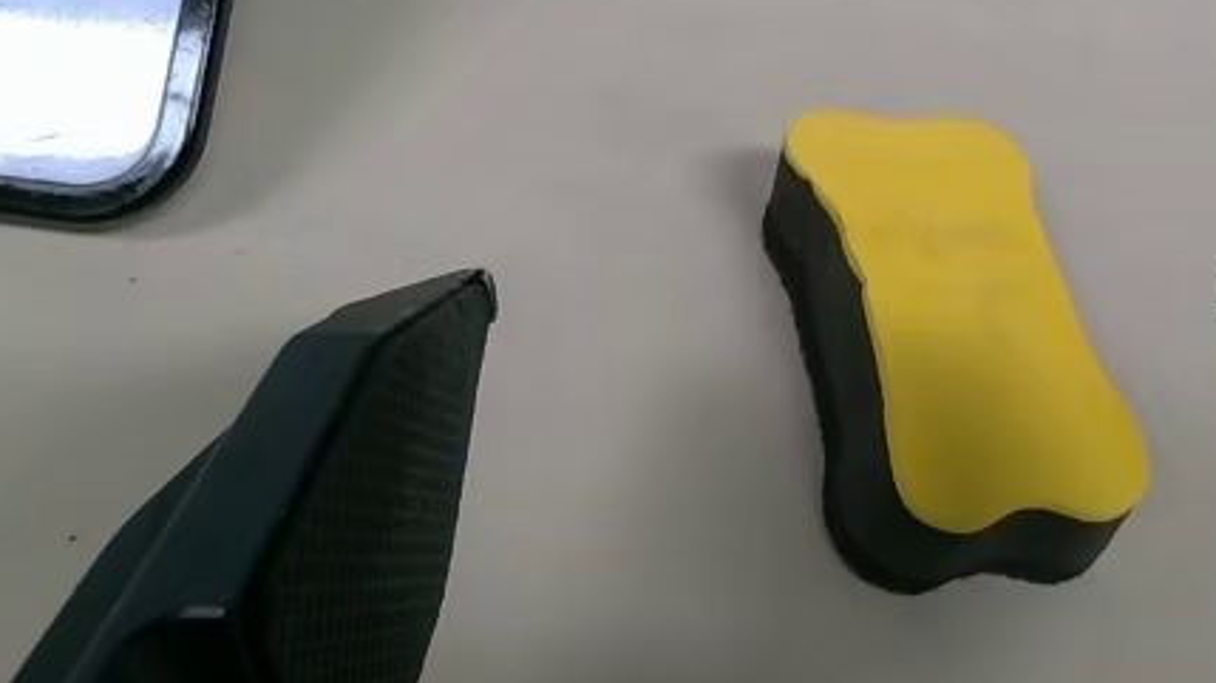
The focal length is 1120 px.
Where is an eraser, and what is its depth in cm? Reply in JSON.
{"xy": [948, 350], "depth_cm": 13.7}
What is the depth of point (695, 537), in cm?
13.3
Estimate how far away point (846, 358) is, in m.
0.141
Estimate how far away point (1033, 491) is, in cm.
12.5
